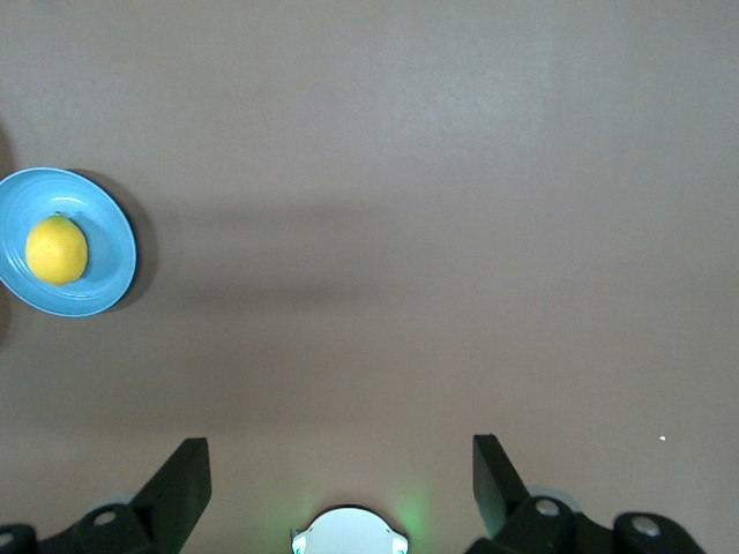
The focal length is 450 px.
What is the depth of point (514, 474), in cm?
12.1
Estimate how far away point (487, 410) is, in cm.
65.4
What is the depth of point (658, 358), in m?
0.625
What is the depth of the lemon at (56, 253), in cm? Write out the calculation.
Physical span ~ 7.8 cm
Opposite edges: (39, 279), (75, 225)
Apparent span = sqrt((75 - 39)**2 + (279 - 225)**2) = 65 px
Depth = focal length * physical span / apparent span = 450 * 7.8 / 65 = 54.0 cm
